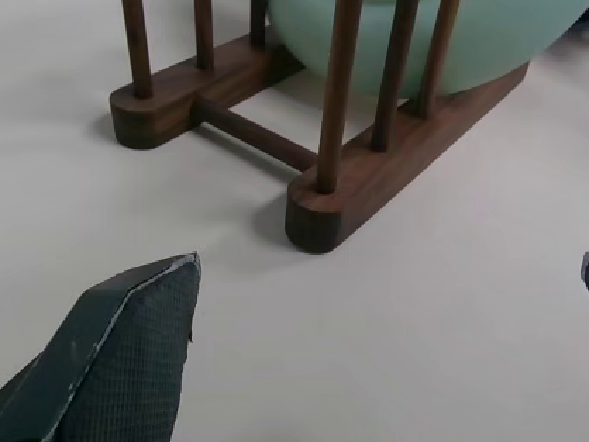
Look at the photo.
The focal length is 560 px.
In terms of distance to the camera, between the point at (386, 261) and the point at (341, 427) the larger belongs to the point at (386, 261).
The z-distance from the camera to the point at (474, 111) is 0.270 metres.
Measured from the camera, the point at (134, 313) is 0.077 metres away.
